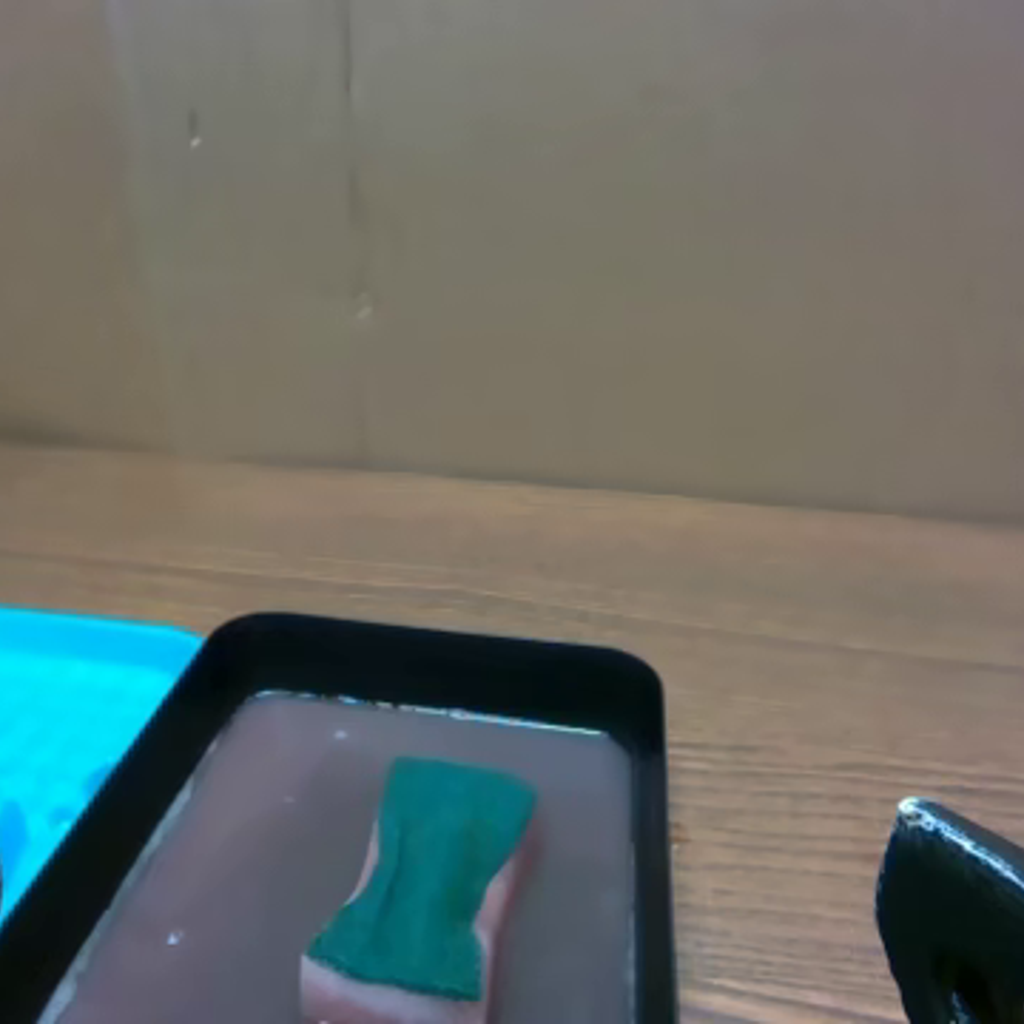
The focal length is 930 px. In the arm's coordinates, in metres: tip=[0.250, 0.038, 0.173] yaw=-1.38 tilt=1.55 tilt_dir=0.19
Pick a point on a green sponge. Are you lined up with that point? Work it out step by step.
Green sponge: at (456, 809)
Spot straight below the gripper: below the picture
Offset right in the picture: about 0.009 m
Offset up in the picture: about 0.165 m
Picture right, in the arm's axes = (cos(yaw), sin(yaw)) = (cos(-1.38), sin(-1.38)) = (0.190, -0.982)
Picture up, in the arm's axes = (-sin(yaw), cos(yaw)) = (0.982, 0.190)
Move = offset right * picture right + offset up * picture up = 0.009 * (0.190, -0.982) + 0.165 * (0.982, 0.190) = (0.164, 0.023) m
Goal = tip + move = (0.250, 0.038) + (0.164, 0.023) = (0.414, 0.061) m
Distance to move = sqrt(0.164^2 + 0.023^2) = 0.166 m
Lined up (within 0.02 m)? 0.166 >= 0.02, so no
